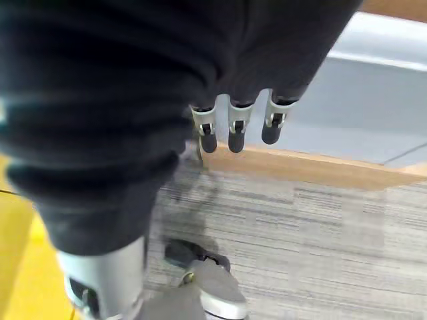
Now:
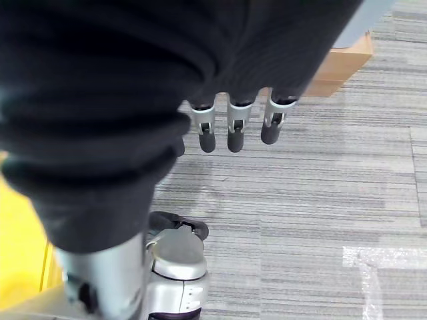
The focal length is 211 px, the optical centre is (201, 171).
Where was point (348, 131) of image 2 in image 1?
[388, 232]
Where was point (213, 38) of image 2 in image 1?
on the gripper
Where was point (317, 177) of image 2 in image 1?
[353, 282]
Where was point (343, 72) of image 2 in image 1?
[391, 179]
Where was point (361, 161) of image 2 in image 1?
[400, 268]
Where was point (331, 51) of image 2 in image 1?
[384, 166]
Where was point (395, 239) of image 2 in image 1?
out of view
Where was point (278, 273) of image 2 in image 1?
out of view
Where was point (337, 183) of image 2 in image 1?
[374, 291]
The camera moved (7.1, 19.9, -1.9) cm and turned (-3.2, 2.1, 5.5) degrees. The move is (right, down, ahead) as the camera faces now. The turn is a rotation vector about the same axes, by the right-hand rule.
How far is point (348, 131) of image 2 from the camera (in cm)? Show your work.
Match in image 1: (388, 232)
Lens distortion: small
With the camera's turn undone = (388, 232) rotated by (3.2, -2.1, -5.5) degrees = (377, 201)
Parallax in y = 201 - 131 = 70 px
Pixels from centre = 201 - 171 = 30 px
Depth = (focal length × move down - pixels from centre × move ahead) / parallax = (211 × 19.9 - 30 × (-1.9)) / 70 = (4198.9 - (-57)) / 70 = 4255.9 / 70 = 60.8 cm
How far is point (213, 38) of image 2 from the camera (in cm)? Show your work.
Match in image 1: it moves with the camera, so can't triangulate
Estimated depth ≈ 6.1 cm
